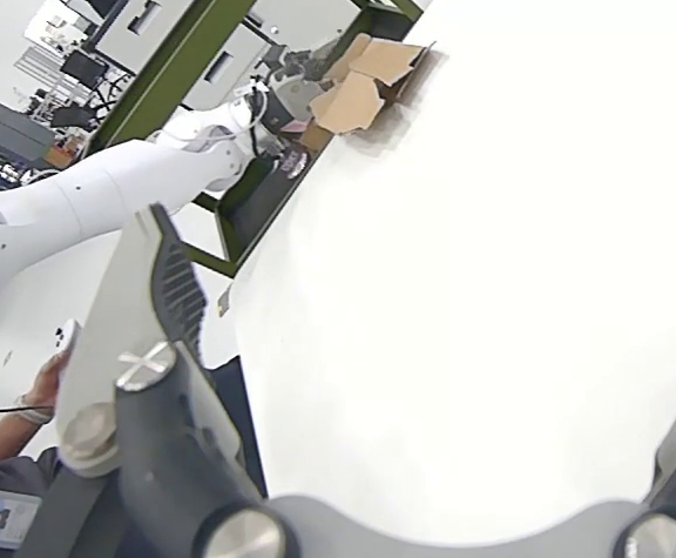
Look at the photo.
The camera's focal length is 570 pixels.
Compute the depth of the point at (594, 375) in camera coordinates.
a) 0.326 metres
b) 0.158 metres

a

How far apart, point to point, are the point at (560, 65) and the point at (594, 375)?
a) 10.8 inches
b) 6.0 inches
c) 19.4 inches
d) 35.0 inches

a

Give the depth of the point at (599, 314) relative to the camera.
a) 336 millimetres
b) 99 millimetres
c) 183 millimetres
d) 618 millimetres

a

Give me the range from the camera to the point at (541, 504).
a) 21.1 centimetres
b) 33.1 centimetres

b

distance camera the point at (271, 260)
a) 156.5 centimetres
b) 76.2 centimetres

b

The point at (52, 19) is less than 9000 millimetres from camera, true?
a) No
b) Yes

b

